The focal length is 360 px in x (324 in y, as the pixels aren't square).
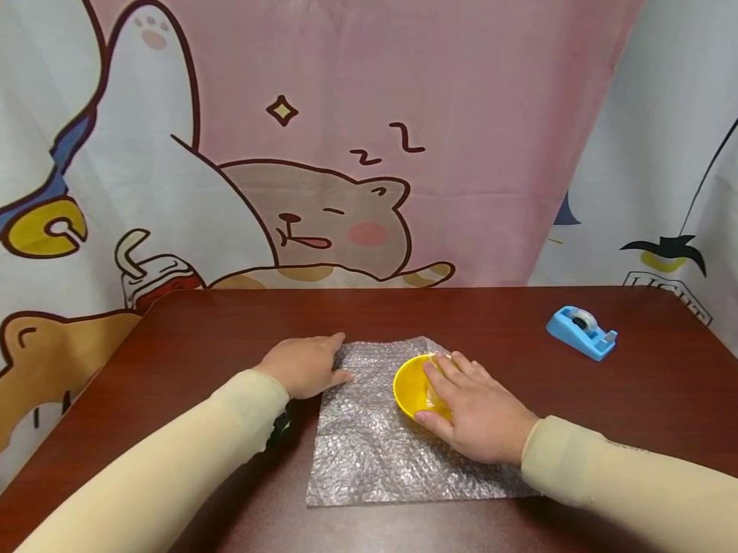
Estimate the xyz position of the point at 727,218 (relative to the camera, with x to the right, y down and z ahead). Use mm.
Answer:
(549, -100, 503)

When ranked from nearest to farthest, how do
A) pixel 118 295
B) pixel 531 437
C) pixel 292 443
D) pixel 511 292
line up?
pixel 531 437
pixel 292 443
pixel 118 295
pixel 511 292

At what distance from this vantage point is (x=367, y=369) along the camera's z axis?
1.831 feet

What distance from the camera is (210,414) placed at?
0.38 m

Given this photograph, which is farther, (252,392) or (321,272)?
(321,272)

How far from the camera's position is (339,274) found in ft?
2.31

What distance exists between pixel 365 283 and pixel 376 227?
0.15m

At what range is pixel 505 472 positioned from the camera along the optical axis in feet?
1.35

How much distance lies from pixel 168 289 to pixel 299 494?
511 millimetres

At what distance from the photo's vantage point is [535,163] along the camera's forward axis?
19.37 inches

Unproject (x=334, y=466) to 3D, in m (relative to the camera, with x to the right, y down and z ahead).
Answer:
(-0.041, 0.255, 0.443)

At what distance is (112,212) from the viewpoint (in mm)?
601

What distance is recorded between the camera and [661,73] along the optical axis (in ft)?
1.47

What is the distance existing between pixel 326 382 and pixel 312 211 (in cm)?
29.7

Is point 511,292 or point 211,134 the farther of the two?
point 511,292

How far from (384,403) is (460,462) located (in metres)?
0.13

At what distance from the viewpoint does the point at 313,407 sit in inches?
20.09

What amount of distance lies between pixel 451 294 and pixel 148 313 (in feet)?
1.83

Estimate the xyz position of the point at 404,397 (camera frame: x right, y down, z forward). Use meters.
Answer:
(0.047, 0.174, 0.466)

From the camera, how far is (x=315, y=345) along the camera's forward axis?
19.84 inches

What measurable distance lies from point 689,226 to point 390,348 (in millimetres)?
561

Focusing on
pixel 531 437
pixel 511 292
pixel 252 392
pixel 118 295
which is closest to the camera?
pixel 531 437

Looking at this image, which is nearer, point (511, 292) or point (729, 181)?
point (729, 181)
